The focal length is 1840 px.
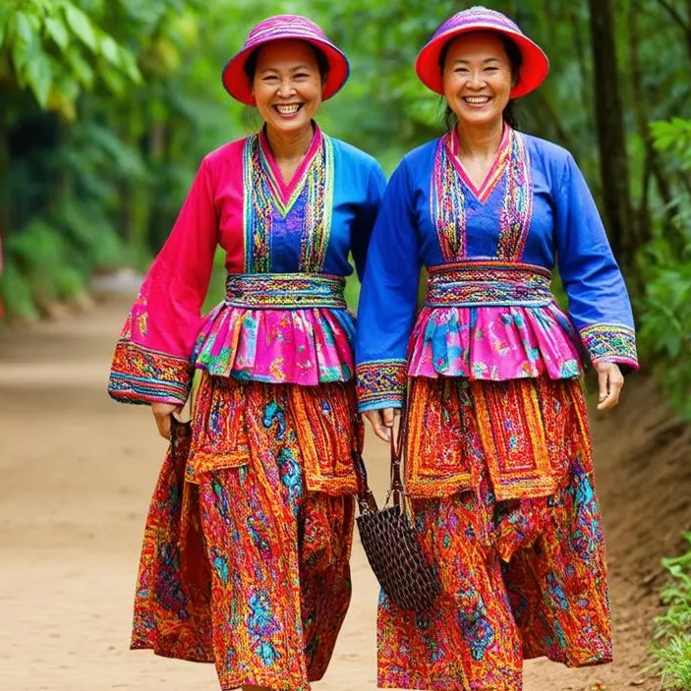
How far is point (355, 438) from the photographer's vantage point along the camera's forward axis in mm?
5550

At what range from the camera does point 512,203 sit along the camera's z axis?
5.42 m

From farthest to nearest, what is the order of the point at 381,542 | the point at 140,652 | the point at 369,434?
the point at 369,434, the point at 140,652, the point at 381,542

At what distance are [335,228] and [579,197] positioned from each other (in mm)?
734

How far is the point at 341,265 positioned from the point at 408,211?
276mm

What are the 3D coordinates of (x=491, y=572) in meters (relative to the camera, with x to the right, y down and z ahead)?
(0.42, 0.66, 5.37)

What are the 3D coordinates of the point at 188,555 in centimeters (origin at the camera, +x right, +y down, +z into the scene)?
(-48, 64, 565)

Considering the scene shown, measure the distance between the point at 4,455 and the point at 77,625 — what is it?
583 cm

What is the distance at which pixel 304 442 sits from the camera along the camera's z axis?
17.8 ft

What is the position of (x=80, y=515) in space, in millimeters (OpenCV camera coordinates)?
(-1546, 991, 10734)

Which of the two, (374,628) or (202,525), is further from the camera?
(374,628)

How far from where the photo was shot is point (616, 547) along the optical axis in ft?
28.8

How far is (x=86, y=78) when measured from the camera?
409 inches

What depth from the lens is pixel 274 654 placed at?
529 cm

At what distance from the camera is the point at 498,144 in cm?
552

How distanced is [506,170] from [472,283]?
353mm

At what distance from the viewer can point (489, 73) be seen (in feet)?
17.9

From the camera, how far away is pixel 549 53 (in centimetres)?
1256

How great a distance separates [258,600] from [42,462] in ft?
26.0

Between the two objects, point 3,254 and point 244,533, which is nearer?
point 244,533

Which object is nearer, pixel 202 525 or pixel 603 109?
pixel 202 525

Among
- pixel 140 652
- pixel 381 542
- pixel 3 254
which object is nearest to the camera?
pixel 381 542

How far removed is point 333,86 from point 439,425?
112cm
